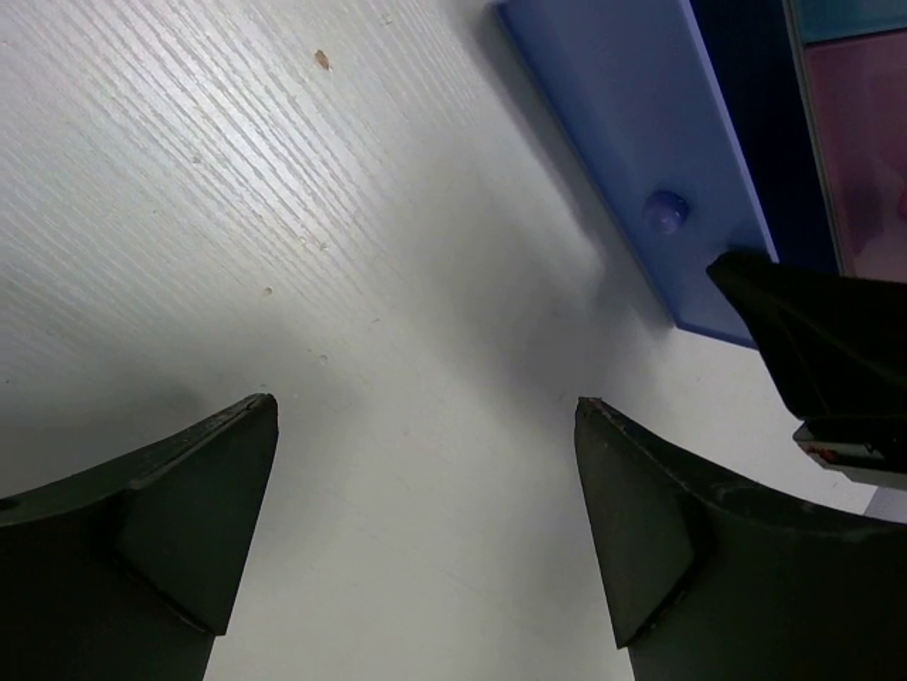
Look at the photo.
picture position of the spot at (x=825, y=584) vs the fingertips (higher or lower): lower
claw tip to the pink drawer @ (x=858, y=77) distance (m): 0.20
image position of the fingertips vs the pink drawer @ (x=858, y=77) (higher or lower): lower
